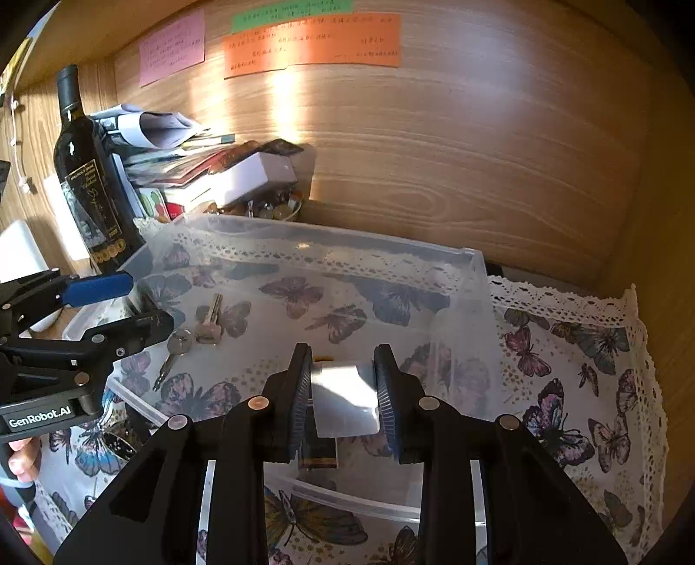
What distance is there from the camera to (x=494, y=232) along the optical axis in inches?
10.79

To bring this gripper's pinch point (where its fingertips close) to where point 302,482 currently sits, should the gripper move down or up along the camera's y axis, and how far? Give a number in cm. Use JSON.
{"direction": "down", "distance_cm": 7.6}

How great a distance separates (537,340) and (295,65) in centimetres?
36.6

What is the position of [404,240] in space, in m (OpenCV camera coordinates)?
(0.043, -0.033, 0.177)

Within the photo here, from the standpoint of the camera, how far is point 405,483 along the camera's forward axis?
12.4 cm

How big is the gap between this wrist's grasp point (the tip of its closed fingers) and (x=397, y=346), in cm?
8.3

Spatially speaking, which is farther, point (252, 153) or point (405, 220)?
point (405, 220)

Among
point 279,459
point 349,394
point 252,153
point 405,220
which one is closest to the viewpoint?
point 279,459

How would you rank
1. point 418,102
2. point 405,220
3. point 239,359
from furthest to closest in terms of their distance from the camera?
1. point 405,220
2. point 418,102
3. point 239,359

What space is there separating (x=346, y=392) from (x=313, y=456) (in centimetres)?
5.8

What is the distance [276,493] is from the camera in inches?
4.67

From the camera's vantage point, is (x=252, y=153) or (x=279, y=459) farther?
(x=252, y=153)

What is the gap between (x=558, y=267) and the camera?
10.45 inches

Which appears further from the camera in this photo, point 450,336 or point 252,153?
point 252,153

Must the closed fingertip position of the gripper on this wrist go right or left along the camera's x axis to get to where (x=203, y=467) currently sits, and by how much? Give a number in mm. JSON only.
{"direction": "left", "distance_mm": 42}

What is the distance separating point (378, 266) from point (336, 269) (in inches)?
1.62

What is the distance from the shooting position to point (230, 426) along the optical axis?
2.63 inches

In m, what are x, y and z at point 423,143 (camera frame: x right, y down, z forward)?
(0.085, -0.149, 0.238)

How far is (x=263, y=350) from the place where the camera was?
7.69 inches

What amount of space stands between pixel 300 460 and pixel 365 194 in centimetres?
27.0

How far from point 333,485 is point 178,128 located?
40.1cm

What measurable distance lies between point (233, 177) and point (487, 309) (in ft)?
0.826

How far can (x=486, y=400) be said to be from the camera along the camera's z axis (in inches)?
3.82

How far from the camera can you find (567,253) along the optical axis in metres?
0.248

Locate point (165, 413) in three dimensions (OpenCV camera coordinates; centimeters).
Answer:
(-12.8, 9.0, 14.8)

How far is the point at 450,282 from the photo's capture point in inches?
9.69

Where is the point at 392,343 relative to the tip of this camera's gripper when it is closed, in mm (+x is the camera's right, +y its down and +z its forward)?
(38, 6, 73)
